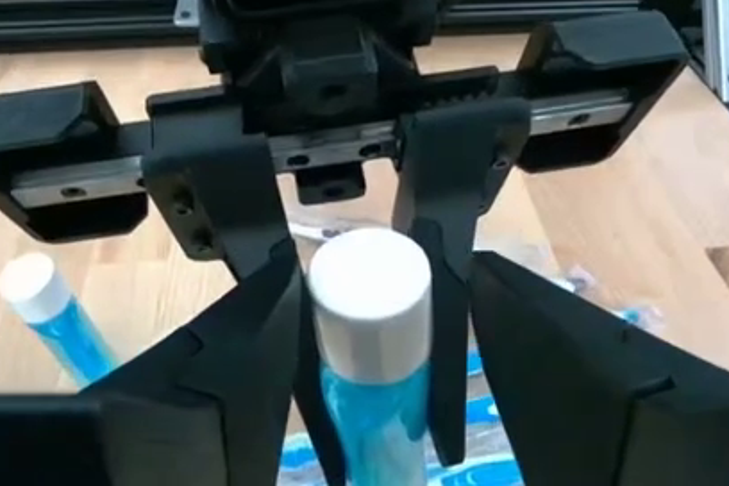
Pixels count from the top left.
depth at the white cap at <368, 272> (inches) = 4.2
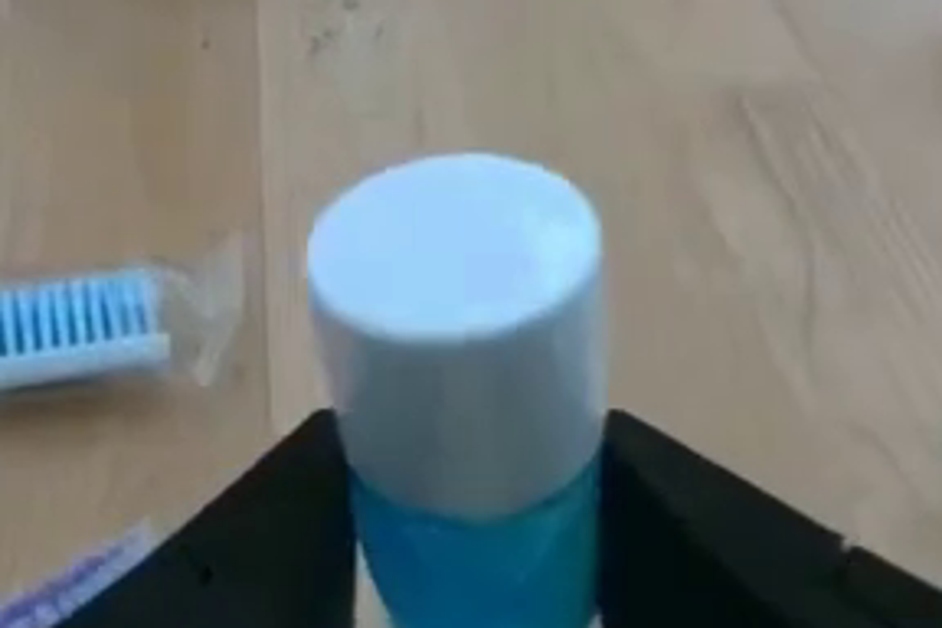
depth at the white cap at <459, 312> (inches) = 3.0
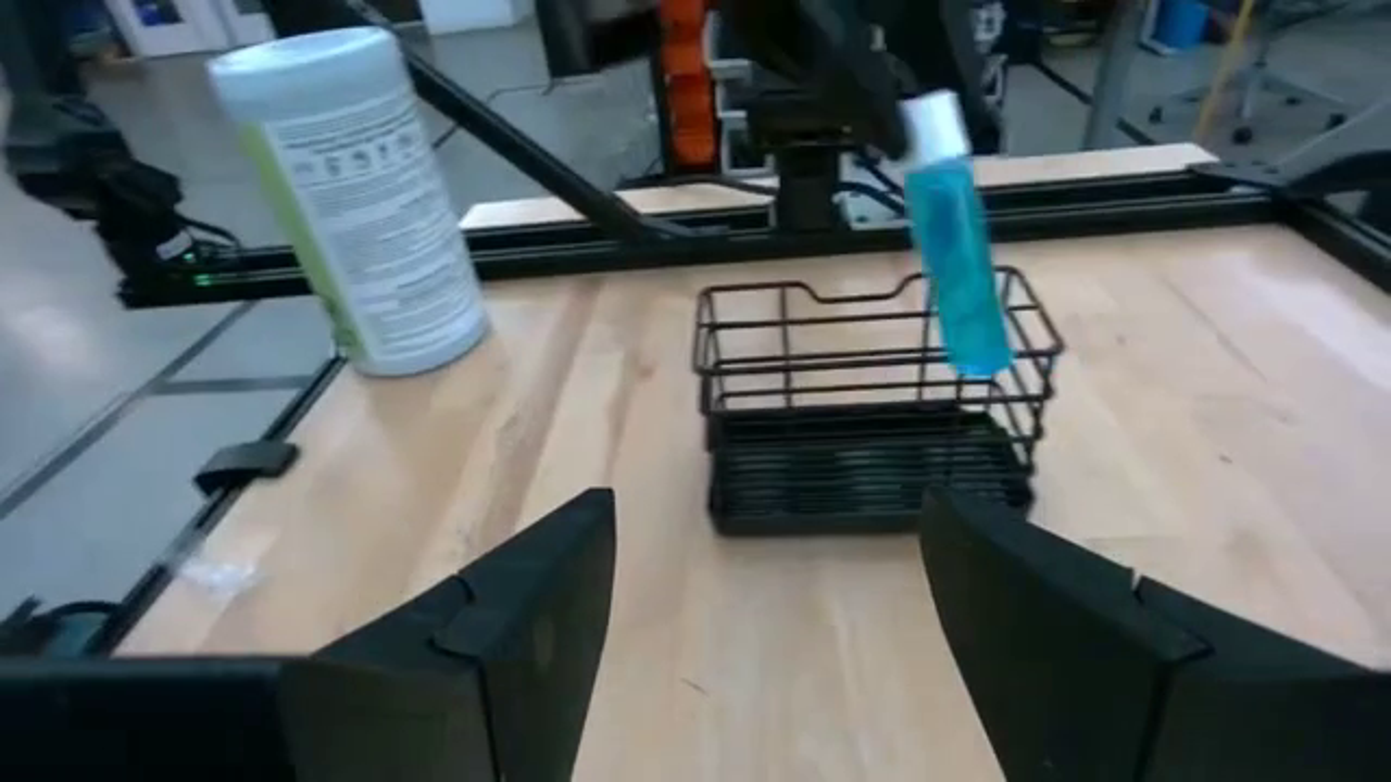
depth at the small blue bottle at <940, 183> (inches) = 8.4
